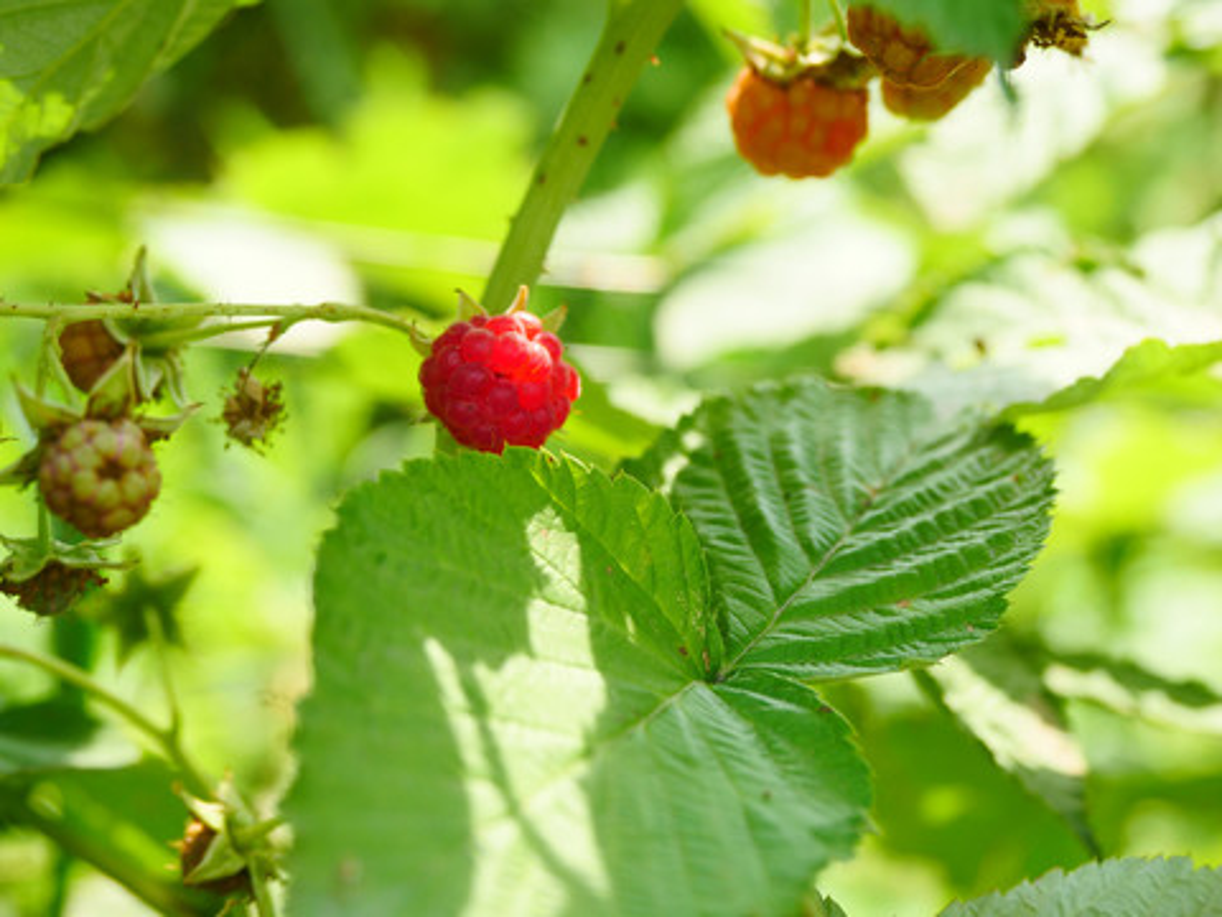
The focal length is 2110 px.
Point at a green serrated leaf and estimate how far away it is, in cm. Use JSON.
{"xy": [854, 523], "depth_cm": 23.8}
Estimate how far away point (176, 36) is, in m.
0.24
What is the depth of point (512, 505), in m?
0.20
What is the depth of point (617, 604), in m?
0.21
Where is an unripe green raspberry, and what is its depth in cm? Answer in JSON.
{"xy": [100, 477], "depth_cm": 19.6}
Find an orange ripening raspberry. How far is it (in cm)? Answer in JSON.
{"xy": [795, 123], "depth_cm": 23.9}
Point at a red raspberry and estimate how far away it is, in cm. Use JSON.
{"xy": [500, 383], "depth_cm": 20.7}
